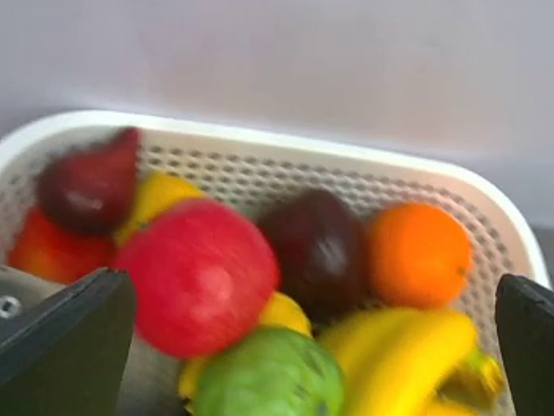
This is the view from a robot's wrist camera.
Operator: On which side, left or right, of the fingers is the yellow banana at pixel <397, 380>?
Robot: right
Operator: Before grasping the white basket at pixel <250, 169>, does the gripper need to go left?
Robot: yes
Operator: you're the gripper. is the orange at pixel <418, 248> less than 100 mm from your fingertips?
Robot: no
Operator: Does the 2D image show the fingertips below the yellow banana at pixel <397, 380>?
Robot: no
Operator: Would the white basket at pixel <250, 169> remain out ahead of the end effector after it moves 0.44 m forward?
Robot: no
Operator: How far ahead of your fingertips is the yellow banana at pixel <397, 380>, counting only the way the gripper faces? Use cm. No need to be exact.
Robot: 6 cm
